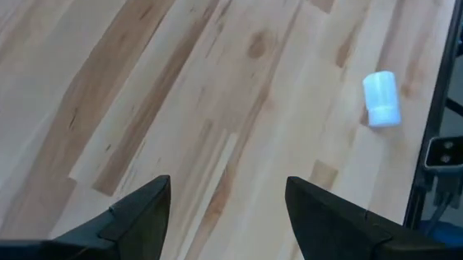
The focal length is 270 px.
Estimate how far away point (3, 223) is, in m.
0.229
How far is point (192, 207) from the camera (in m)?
0.267
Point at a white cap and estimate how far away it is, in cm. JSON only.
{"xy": [382, 102], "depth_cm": 31.3}
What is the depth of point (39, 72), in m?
0.257
